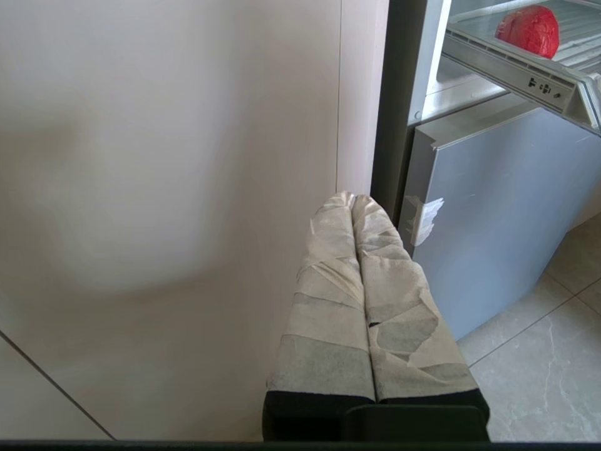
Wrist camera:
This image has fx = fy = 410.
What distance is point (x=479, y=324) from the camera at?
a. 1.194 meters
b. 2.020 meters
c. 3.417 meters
a. 1.194 meters

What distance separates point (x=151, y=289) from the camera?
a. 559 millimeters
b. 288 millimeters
a. 559 millimeters

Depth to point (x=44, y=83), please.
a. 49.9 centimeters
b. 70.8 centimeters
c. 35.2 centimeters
c. 35.2 centimeters

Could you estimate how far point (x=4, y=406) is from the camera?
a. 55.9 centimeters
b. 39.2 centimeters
a. 55.9 centimeters

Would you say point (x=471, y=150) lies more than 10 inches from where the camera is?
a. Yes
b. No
a. Yes

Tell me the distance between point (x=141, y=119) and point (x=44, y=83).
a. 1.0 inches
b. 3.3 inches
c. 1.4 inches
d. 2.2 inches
b. 3.3 inches

